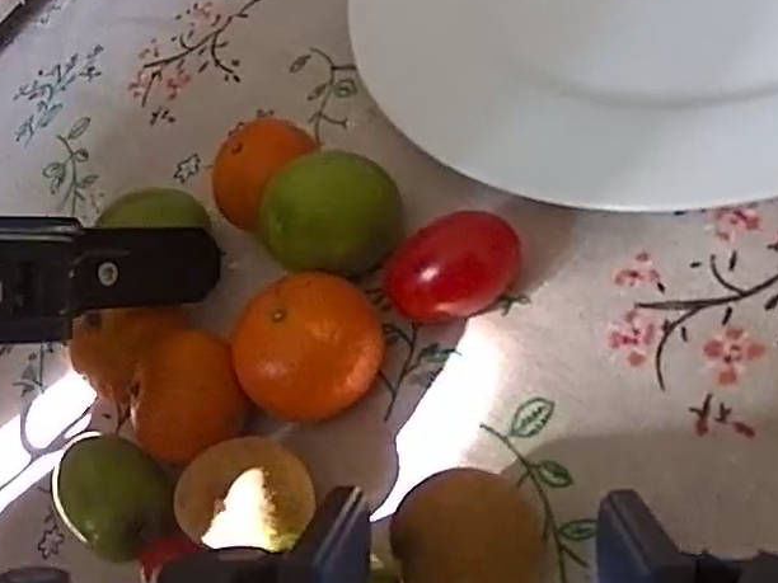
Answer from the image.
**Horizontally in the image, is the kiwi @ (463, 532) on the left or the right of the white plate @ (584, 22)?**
left

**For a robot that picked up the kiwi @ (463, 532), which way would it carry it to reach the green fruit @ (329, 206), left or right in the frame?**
left

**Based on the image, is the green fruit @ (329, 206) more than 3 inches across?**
no

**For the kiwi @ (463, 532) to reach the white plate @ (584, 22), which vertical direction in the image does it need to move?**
up

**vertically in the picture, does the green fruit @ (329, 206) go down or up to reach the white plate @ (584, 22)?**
up

